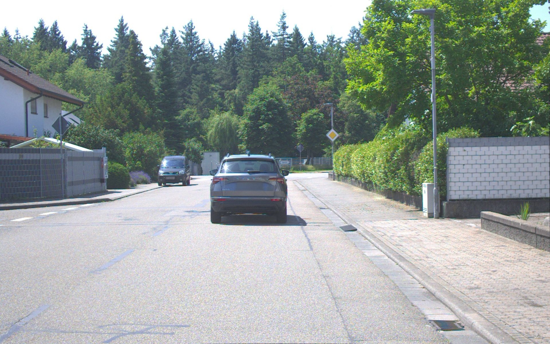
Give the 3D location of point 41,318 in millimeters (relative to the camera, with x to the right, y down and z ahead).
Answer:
(-2161, 1390, 9173)

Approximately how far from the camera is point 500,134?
25371 millimetres

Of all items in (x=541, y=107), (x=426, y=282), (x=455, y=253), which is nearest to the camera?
(x=426, y=282)

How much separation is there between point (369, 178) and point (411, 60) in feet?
54.3

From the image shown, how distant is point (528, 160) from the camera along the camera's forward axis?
22.7m

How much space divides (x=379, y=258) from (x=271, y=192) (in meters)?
7.26

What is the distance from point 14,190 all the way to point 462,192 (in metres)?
17.9

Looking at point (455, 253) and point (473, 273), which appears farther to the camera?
point (455, 253)

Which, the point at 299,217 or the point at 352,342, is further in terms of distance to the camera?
the point at 299,217

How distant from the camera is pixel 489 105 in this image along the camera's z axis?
2560 centimetres

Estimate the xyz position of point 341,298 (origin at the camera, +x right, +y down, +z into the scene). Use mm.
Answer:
(736, 1386, 10511)

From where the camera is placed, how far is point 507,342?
7.82 meters

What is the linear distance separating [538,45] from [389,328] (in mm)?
19275

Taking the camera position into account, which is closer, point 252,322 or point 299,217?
point 252,322

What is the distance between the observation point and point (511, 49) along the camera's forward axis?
25.7 m

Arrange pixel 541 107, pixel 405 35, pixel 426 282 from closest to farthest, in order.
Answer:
pixel 426 282, pixel 541 107, pixel 405 35

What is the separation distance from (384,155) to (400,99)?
344 inches

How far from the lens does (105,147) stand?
5324 centimetres

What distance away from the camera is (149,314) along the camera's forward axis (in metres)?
9.40

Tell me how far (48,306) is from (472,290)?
4555mm

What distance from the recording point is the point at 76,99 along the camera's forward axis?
60.7m

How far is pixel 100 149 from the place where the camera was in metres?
44.5

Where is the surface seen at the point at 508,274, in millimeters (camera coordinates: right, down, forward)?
(2918, 1300, 12144)
